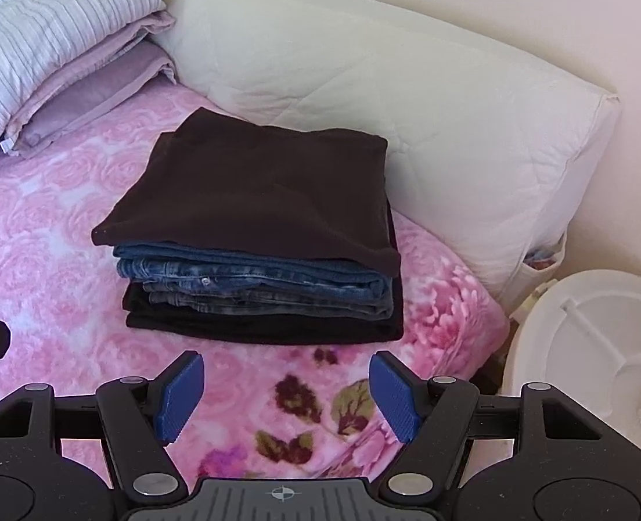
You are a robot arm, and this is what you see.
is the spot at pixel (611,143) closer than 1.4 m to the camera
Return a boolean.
true
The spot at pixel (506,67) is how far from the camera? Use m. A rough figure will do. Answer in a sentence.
In camera coordinates, the spot at pixel (506,67) has a depth of 0.55 m.
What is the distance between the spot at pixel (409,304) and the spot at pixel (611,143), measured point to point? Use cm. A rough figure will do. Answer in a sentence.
The distance of the spot at pixel (409,304) from the spot at pixel (611,143) is about 44 cm.
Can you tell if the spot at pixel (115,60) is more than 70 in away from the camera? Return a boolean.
false
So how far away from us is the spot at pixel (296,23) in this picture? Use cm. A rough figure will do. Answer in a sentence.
The range from the camera to the spot at pixel (296,23) is 71 cm.
